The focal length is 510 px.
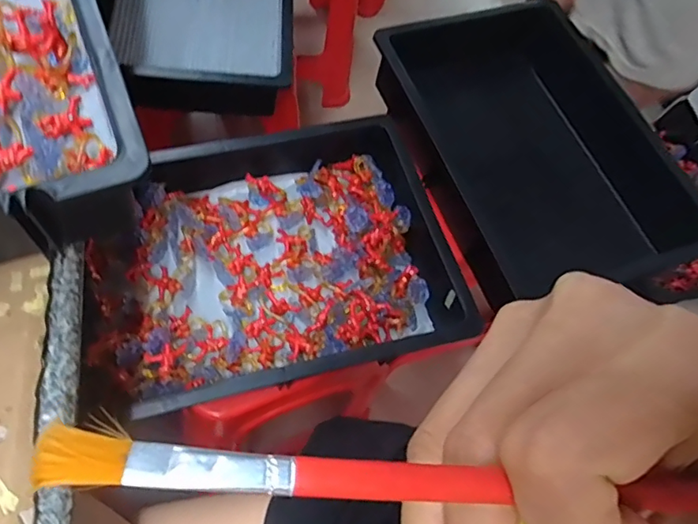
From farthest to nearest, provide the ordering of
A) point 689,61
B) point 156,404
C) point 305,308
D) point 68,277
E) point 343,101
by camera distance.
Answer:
point 343,101
point 689,61
point 305,308
point 156,404
point 68,277

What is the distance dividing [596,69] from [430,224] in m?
0.40

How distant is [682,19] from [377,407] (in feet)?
2.74

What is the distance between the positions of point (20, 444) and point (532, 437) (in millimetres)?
326

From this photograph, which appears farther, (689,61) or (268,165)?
(689,61)

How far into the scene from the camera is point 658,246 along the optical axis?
77.5 cm

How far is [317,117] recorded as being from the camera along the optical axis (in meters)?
1.50

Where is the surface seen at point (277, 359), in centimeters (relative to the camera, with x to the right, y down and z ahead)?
(-8.7, 11.6, 59.6)

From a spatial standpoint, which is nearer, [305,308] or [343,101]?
[305,308]

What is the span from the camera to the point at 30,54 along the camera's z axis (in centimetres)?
39.8

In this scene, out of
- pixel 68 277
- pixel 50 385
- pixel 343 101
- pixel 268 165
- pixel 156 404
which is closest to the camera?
pixel 50 385

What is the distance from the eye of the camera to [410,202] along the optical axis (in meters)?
0.66

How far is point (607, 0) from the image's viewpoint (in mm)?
906

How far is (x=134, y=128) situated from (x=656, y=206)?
0.73 meters

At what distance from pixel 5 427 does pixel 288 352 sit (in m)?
0.34

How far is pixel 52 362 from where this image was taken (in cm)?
33.1

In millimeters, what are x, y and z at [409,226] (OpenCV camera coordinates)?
(72, -45, 664)

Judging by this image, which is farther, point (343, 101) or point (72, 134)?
point (343, 101)

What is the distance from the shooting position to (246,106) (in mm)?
726

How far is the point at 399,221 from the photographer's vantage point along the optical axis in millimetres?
673

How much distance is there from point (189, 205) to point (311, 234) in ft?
0.55

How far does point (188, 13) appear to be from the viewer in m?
0.84

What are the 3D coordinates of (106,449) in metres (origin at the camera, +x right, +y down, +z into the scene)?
(-0.047, 0.036, 0.091)
